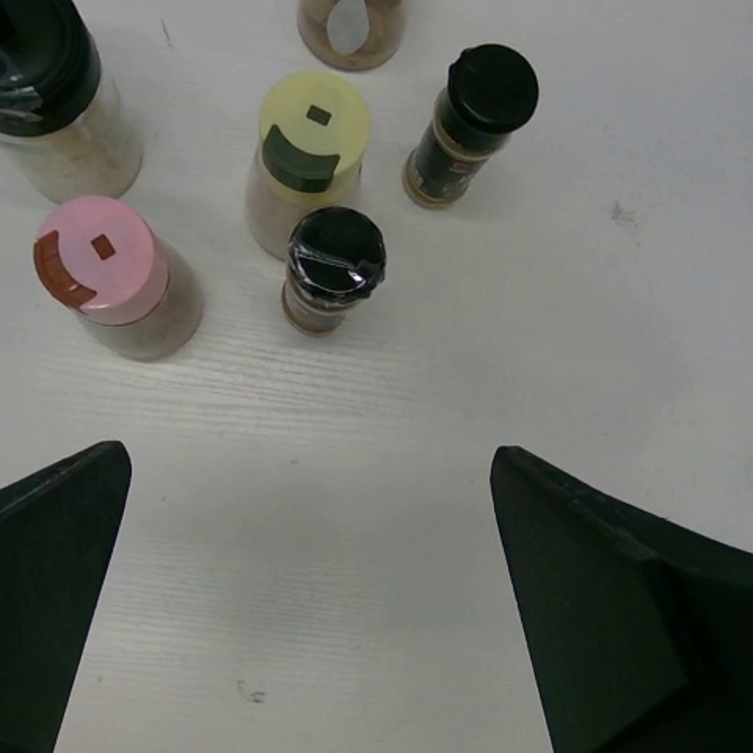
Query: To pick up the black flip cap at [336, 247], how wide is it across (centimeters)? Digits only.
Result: 3.9
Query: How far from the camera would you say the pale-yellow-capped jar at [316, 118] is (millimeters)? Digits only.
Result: 251
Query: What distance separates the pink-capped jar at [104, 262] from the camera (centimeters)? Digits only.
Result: 23.7
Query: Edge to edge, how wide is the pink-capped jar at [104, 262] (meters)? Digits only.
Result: 0.044
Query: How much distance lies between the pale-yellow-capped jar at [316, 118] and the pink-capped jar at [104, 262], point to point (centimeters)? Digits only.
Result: 10.4
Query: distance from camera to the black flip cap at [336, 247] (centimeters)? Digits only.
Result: 24.8
